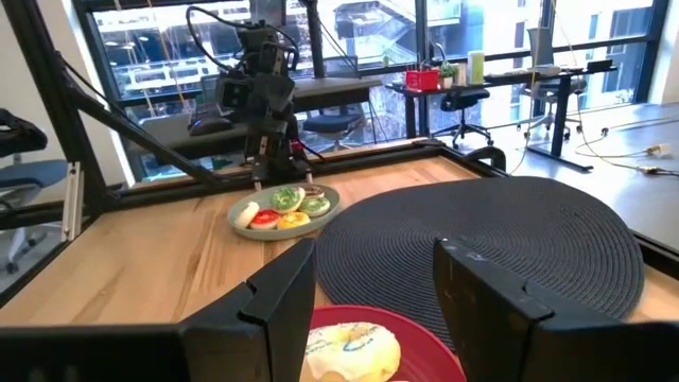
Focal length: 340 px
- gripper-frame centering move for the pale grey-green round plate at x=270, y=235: left by 118 millimeters, down by 176 millimeters
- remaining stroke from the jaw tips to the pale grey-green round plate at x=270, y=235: 347 millimeters
